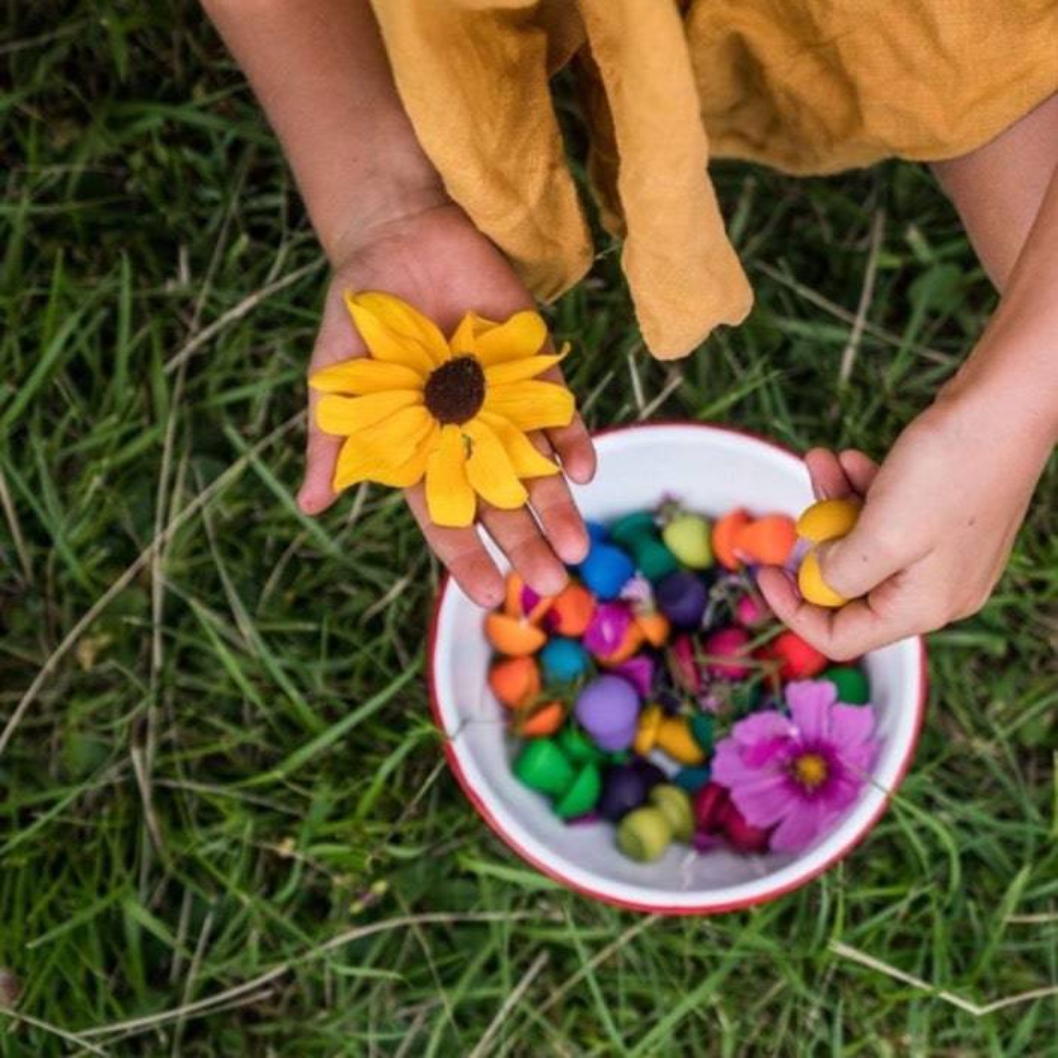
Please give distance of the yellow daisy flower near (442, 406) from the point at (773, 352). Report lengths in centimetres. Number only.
22.9

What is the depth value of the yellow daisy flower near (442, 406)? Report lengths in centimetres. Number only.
76.0

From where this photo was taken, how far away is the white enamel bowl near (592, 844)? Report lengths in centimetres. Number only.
87.3

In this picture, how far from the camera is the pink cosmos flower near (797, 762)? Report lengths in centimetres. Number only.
86.5

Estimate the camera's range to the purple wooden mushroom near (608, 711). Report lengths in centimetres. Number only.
87.6

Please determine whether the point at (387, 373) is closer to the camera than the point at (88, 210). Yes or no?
yes

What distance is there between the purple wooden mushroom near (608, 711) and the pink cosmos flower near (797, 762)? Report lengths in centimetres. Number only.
7.0

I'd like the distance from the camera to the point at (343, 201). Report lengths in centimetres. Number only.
80.5

